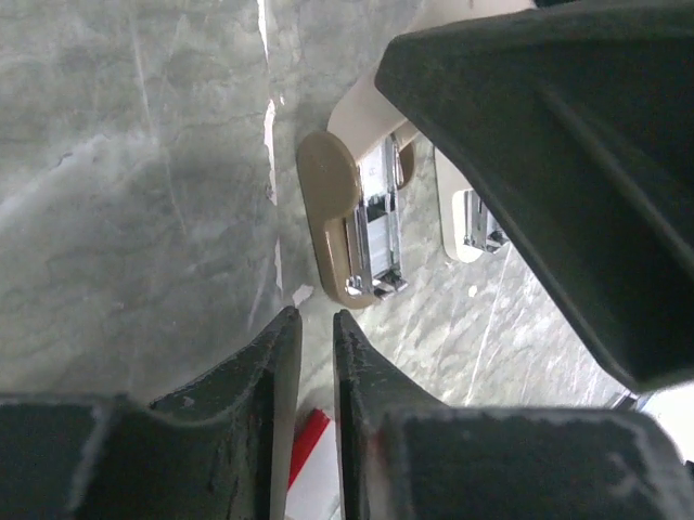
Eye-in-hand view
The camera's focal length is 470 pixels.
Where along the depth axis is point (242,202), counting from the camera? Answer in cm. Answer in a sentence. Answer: The distance from the camera to point (242,202) comes out to 14 centimeters.
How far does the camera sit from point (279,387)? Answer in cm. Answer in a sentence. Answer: In camera coordinates, point (279,387) has a depth of 9 centimeters.
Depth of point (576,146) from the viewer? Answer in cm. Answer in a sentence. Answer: Looking through the camera, point (576,146) is about 8 centimeters away.
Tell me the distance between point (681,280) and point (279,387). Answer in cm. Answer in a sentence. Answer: The distance from point (681,280) to point (279,387) is 7 centimeters.
